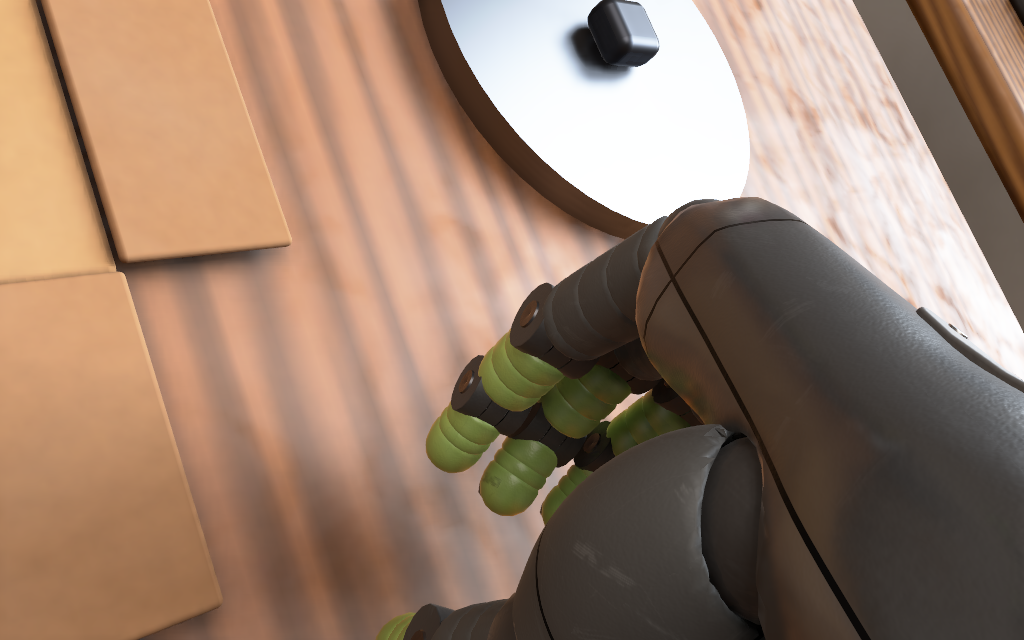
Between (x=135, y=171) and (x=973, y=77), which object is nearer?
(x=135, y=171)

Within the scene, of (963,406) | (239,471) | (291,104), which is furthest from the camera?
(291,104)

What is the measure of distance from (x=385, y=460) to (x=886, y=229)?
0.33m

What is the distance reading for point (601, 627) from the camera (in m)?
0.10

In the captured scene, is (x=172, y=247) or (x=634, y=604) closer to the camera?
(x=634, y=604)

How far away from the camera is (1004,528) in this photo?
0.07 metres

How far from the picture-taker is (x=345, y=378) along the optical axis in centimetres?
21.4

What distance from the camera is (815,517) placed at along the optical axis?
0.08 m

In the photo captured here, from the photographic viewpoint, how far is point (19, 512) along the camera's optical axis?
6.06 inches

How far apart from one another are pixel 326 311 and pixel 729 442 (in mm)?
136

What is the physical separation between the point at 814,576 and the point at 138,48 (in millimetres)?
197

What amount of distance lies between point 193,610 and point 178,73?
129mm

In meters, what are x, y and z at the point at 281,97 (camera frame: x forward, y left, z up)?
(0.237, 0.065, 0.063)

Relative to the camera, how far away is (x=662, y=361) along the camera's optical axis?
12.5 centimetres

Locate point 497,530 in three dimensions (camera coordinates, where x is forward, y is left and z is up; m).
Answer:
(0.224, 0.004, -0.056)

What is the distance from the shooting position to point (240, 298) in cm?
20.5

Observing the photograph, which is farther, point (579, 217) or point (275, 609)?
point (579, 217)

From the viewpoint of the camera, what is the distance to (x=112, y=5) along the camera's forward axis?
0.676 feet

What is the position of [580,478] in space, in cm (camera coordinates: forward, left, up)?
(20.3, -1.7, -3.8)

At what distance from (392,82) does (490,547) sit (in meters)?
0.15

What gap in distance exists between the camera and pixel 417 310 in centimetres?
23.6

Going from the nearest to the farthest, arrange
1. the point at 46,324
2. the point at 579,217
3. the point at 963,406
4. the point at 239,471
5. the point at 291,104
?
the point at 963,406, the point at 46,324, the point at 239,471, the point at 291,104, the point at 579,217

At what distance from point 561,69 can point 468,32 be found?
4.0cm
